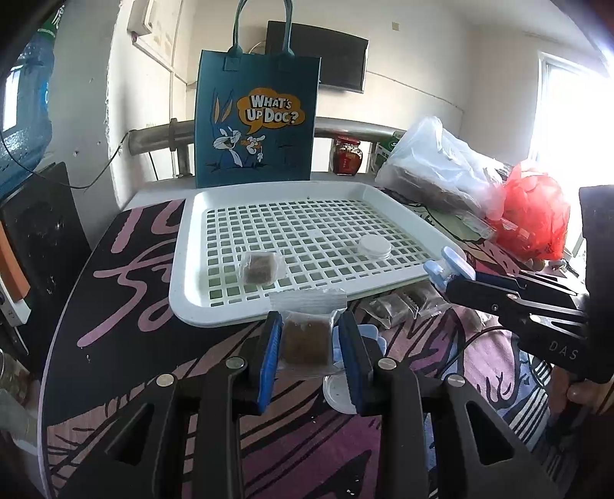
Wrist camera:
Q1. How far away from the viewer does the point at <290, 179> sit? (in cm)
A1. Looking through the camera, the point at <290, 179> is about 50.4 cm away.

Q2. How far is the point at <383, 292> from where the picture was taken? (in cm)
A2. The distance between the lens and the point at <383, 292> is 20.9 cm.

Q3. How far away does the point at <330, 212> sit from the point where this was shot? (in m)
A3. Measured from the camera, the point at <330, 212> is 0.354 m away.

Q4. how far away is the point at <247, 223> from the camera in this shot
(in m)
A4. Seen from the camera, the point at <247, 223> lies at a depth of 0.299 m.

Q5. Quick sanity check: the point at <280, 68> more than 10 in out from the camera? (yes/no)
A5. yes

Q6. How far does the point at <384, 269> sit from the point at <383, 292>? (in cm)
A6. Measured point to point, the point at <383, 292> and the point at <384, 269> are 4.4 cm apart.

